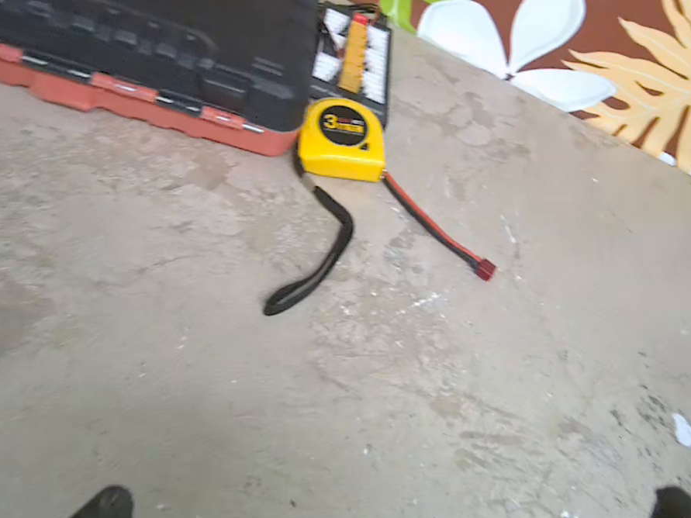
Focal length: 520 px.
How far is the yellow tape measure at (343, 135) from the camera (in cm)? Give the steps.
Actual size ≈ 5.6 cm
Endpoints: (339, 177), (347, 99)
Apparent size = √((347 − 339)² + (177 − 99)²) = 78 px
Depth = focal length × actual size / apparent size = 520 × 5.6 / 78 = 37.3 cm
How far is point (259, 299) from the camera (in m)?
0.282
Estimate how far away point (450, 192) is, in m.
0.405
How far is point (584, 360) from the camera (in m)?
0.352
